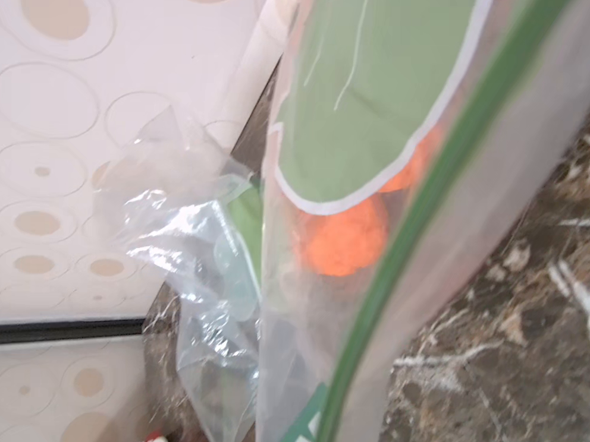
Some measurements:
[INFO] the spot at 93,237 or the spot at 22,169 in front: The spot at 22,169
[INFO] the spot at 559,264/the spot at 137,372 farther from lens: The spot at 137,372
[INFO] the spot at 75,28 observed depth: 43.2cm
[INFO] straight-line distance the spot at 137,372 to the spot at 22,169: 52.1cm
